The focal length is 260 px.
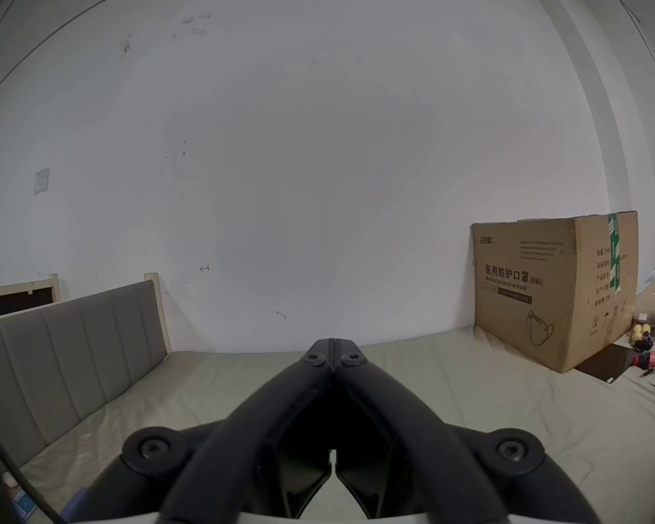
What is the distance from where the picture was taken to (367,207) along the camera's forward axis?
1090 mm

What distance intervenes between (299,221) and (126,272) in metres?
0.924

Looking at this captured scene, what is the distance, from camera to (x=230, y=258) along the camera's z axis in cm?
109.0

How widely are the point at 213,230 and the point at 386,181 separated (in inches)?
31.27

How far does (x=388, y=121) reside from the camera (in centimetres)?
105.3

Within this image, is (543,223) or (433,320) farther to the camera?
(433,320)

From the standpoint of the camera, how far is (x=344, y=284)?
1119 millimetres

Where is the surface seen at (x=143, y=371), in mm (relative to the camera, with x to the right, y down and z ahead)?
(-740, 468, 841)

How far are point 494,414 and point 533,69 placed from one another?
1.970 meters

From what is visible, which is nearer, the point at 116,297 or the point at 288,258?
the point at 116,297

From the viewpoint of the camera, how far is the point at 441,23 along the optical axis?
3.242ft

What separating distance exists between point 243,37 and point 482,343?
6.126ft

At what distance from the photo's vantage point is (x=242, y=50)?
98.3 centimetres

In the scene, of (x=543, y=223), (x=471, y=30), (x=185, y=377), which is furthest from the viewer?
(x=471, y=30)

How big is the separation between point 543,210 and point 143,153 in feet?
7.125

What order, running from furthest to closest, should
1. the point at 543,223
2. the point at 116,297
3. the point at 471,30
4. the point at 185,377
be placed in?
the point at 471,30
the point at 185,377
the point at 116,297
the point at 543,223

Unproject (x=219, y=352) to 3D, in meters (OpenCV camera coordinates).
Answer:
(-0.500, 0.432, 1.112)

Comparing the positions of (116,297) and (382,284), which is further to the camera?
(382,284)

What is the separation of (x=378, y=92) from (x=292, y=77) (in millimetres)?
420

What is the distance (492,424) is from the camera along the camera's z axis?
0.484m

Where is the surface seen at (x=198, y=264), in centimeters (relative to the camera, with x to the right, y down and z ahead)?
(-57.8, 2.5, 108.7)

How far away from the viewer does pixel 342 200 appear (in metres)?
1.083

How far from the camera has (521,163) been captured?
1092mm
